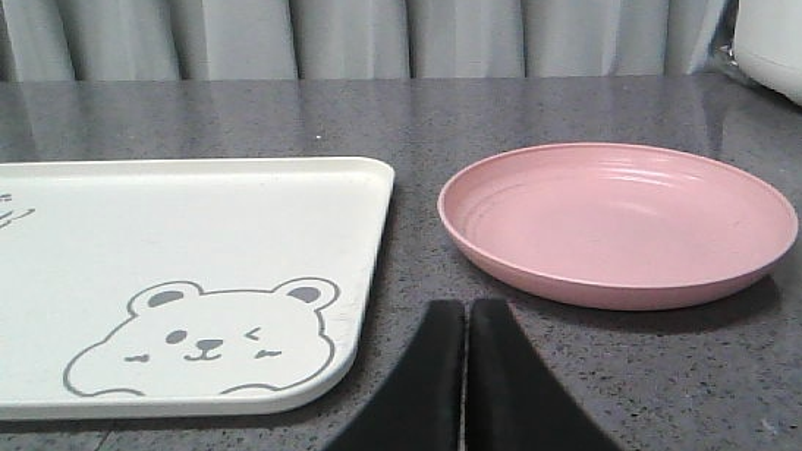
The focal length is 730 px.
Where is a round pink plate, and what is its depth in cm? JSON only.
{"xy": [591, 224], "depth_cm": 43.8}
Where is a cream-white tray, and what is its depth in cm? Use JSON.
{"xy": [173, 289], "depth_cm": 38.2}
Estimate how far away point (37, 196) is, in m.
0.500
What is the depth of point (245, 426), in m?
0.291
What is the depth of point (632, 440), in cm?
28.1
